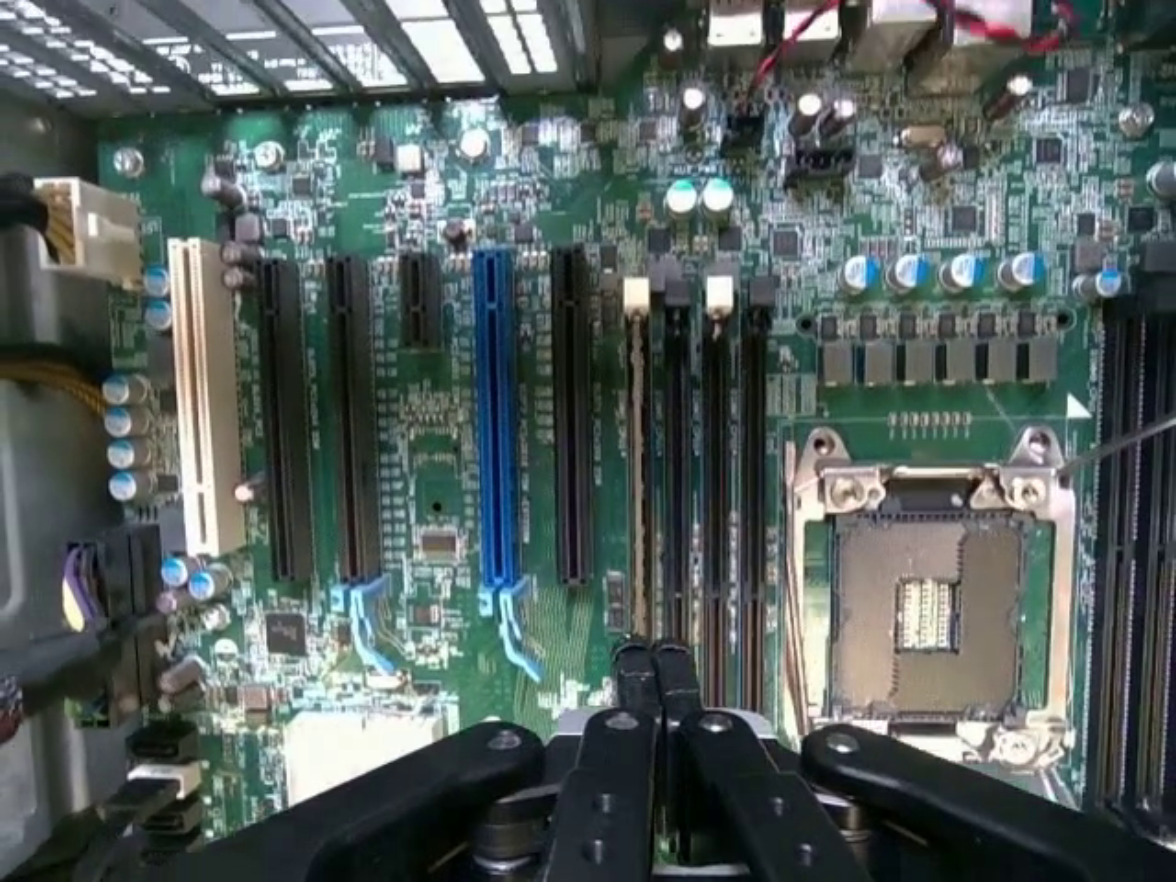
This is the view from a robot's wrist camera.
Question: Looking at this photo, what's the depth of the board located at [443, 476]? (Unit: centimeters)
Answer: Approximately 20.5 cm.

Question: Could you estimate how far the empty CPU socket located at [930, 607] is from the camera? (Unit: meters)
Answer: Close to 0.196 m.

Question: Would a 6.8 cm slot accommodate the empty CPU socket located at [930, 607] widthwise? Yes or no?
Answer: yes

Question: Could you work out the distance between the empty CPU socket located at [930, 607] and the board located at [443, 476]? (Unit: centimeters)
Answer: My estimate is 13.9 cm.

